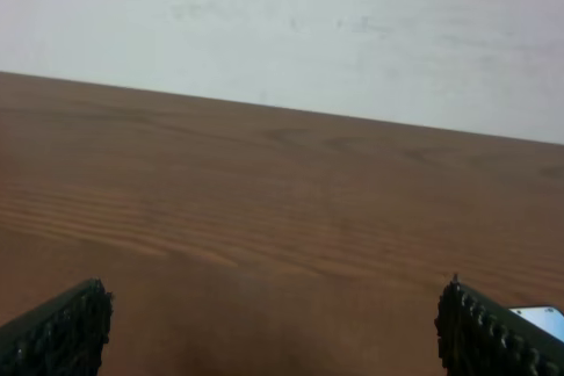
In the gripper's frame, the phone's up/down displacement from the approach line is 0.165 m down.
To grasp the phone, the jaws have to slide right.
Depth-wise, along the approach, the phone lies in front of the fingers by 0.143 m.
